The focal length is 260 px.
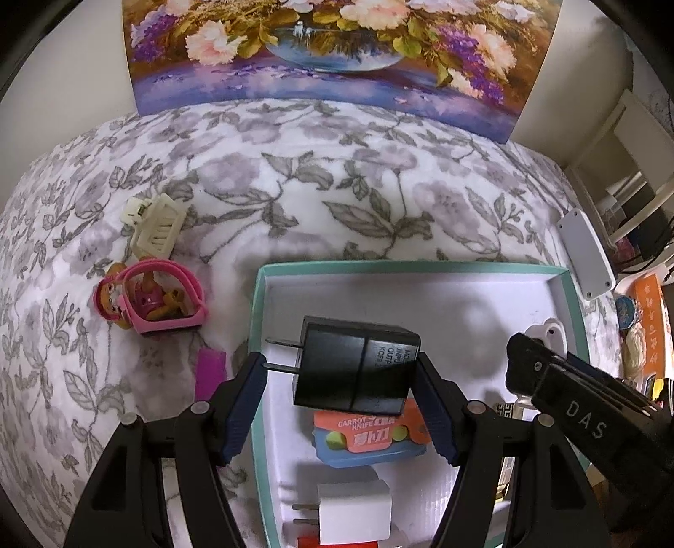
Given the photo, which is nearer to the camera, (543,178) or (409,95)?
(409,95)

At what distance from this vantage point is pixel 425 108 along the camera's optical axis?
28.0cm

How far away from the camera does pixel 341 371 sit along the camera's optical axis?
0.339ft

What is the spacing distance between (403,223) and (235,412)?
0.194 metres

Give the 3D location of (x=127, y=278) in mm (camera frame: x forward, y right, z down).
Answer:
(125, -132, -8)

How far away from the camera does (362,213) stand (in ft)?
0.701

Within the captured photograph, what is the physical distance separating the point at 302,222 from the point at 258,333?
99mm

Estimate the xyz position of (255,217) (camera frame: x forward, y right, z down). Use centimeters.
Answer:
(20.1, -6.7, -6.0)

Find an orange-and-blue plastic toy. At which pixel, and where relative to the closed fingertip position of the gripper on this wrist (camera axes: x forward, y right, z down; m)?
(371, 439), offset (-0.001, 0.020, 0.050)

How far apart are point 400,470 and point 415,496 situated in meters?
0.028

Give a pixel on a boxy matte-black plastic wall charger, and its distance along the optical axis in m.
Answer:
(356,370), 0.104 m

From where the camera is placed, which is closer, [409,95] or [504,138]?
[409,95]

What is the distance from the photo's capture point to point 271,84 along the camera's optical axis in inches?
10.13

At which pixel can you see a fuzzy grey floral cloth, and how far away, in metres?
(337, 177), 0.224 metres

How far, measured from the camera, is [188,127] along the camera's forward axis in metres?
0.244

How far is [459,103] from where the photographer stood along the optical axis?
10.37 inches

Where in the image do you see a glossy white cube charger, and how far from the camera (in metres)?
(354, 512), 0.107 metres

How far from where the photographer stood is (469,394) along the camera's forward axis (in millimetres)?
165

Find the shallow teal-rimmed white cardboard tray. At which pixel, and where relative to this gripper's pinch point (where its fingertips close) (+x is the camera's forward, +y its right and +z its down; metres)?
[421, 267], offset (0.042, 0.060, -0.051)

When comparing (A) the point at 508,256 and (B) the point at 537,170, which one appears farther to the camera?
(B) the point at 537,170

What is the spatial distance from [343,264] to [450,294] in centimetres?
9.4

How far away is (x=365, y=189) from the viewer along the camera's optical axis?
0.734ft
